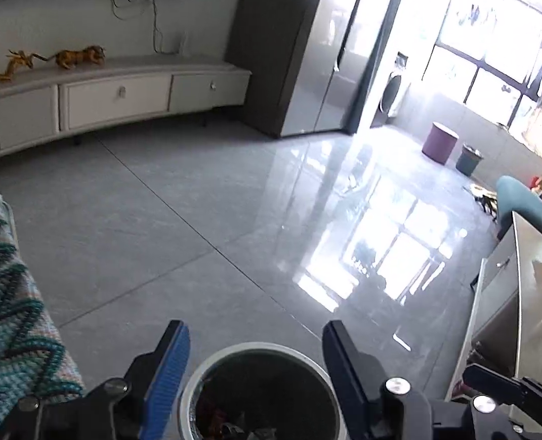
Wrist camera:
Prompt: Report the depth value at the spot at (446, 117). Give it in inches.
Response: 125.0

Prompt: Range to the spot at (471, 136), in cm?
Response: 303.1

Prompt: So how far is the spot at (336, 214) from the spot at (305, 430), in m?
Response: 1.064

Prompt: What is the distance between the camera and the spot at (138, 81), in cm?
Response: 131.8

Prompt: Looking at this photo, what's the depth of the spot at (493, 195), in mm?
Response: 2370

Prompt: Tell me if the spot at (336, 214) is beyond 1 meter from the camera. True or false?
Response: true

